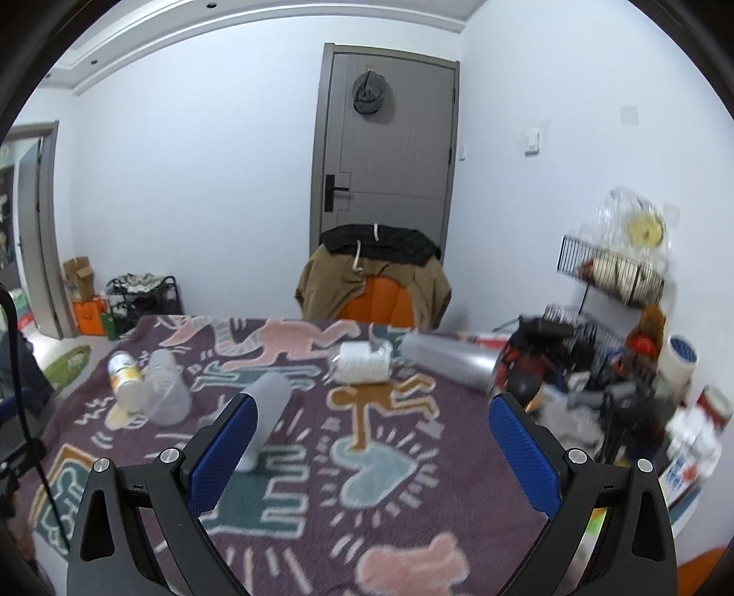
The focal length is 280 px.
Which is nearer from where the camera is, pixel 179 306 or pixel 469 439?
pixel 469 439

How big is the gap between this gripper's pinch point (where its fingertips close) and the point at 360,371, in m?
0.326

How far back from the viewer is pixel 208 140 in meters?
1.327

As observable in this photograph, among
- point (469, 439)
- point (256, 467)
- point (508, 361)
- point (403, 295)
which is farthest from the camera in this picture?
point (403, 295)

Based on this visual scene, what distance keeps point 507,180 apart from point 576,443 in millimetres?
1098

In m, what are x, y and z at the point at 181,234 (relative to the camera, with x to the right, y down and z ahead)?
(-1.300, -0.552, 1.566)

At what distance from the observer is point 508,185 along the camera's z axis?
3.347 ft

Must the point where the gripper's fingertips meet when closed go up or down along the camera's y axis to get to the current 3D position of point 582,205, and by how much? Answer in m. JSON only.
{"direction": "up", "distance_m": 0.364}

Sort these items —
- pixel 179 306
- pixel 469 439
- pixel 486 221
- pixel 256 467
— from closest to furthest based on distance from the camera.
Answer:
1. pixel 256 467
2. pixel 469 439
3. pixel 486 221
4. pixel 179 306

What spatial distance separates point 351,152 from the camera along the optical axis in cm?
149.6

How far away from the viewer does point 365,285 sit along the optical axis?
3.762 feet

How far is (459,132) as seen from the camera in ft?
4.752

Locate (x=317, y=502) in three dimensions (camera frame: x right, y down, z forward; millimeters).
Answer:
(-61, 214, 267)

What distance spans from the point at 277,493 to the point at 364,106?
176.8 centimetres

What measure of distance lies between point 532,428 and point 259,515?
0.303 metres

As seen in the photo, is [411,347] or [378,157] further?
[378,157]

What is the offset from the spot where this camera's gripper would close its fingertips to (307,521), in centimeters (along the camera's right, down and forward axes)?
(-7.1, 18.8, 11.3)

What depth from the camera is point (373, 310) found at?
1180mm

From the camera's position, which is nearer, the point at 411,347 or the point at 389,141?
the point at 411,347

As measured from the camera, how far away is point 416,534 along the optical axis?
0.233 m

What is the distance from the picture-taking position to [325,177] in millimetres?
1546

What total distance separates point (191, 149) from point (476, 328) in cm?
206.1

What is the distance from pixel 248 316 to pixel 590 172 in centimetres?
204.9

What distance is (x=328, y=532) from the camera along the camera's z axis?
0.231 metres

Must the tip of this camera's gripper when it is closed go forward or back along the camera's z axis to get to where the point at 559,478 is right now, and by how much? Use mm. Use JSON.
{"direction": "back", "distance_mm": 74}

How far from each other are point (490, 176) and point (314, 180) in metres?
1.004

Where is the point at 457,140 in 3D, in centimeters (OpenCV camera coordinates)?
(54.7, -112.2, 149.9)
